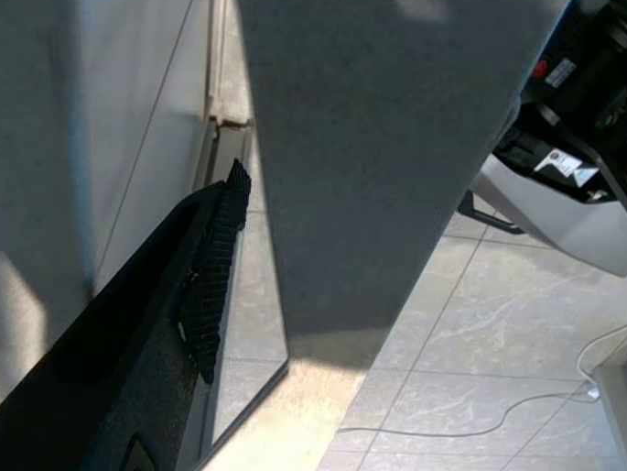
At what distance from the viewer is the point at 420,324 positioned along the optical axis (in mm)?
1623

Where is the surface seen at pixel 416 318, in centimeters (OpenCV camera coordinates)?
(28.3, 22.8, 159.3)

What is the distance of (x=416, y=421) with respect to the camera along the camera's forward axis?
82.34 inches

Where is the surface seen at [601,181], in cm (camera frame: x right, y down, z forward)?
(46.6, -8.6, 88.9)

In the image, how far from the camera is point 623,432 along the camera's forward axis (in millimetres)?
1657

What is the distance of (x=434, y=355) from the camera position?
5.739ft

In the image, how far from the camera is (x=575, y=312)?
61.04 inches

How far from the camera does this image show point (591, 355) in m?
1.727

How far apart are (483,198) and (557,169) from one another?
126 millimetres

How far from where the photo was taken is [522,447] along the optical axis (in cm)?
226.5

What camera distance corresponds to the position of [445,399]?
196.6 centimetres

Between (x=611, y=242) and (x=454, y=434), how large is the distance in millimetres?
1437

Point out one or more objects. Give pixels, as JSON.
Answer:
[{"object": "slot cutout", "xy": [157, 115]}]

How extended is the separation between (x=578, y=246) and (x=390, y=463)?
1.701 metres

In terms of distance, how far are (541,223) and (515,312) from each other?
0.694 meters
